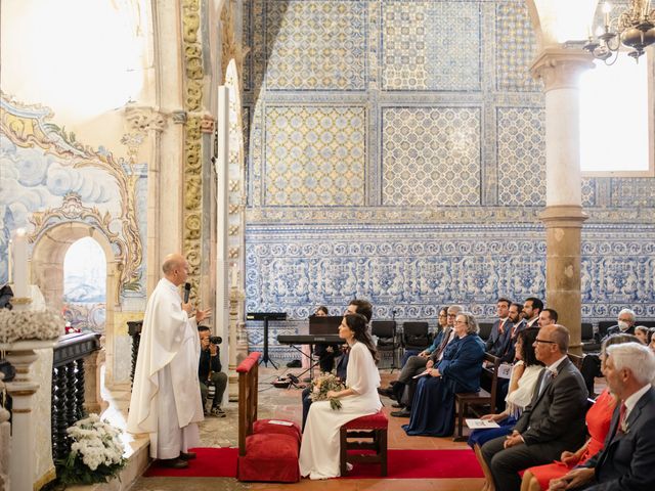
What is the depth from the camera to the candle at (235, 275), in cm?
1068.0
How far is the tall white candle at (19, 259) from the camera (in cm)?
370.7
